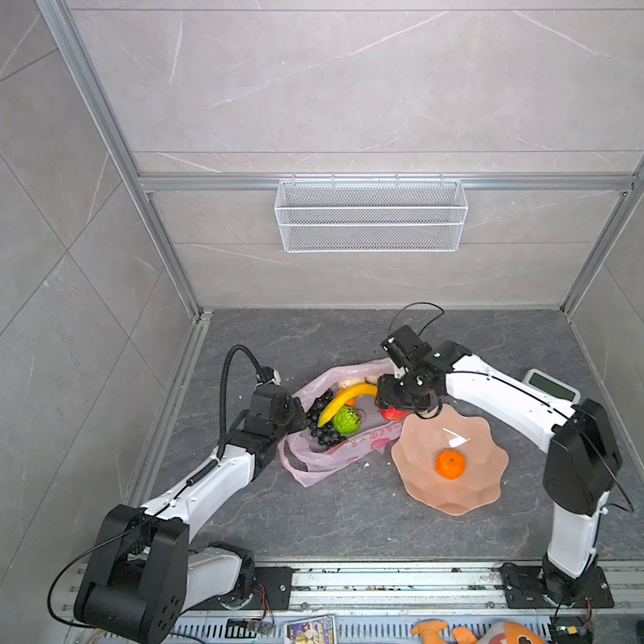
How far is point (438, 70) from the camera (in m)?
0.768
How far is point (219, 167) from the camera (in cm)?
92.1
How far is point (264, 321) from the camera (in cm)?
121.1
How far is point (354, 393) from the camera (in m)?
0.951
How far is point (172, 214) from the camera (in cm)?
101.1
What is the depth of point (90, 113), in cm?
80.1
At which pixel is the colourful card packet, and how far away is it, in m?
(322, 630), 0.693 m
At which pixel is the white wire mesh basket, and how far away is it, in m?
(441, 205), 0.939 m
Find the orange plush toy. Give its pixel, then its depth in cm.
(429, 632), 69.0 cm
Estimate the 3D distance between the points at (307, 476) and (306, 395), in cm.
18.1
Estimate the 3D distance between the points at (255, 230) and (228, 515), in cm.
70.3
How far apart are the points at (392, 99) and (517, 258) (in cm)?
56.6
